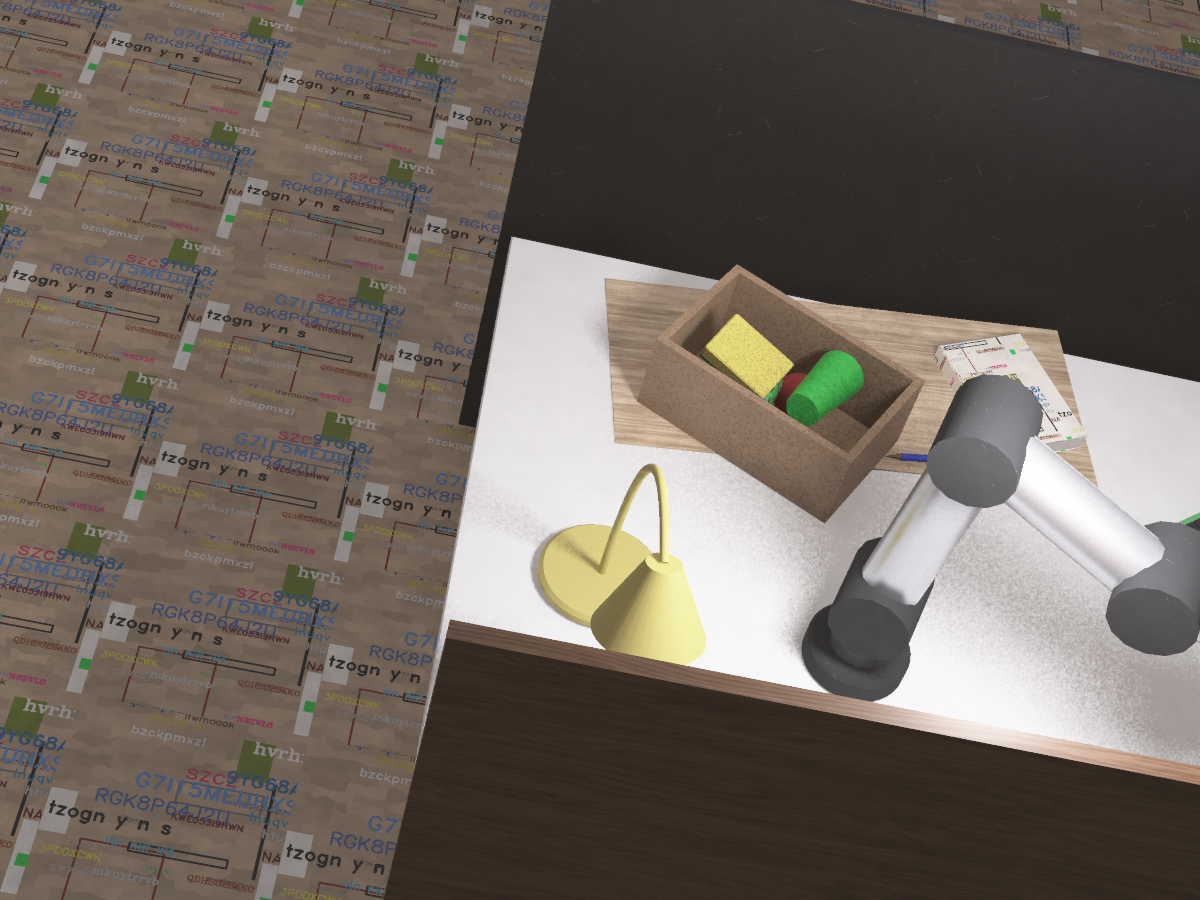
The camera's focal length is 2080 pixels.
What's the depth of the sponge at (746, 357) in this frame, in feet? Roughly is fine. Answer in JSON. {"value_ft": 9}
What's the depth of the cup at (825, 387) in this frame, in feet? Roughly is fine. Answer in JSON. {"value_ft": 9}
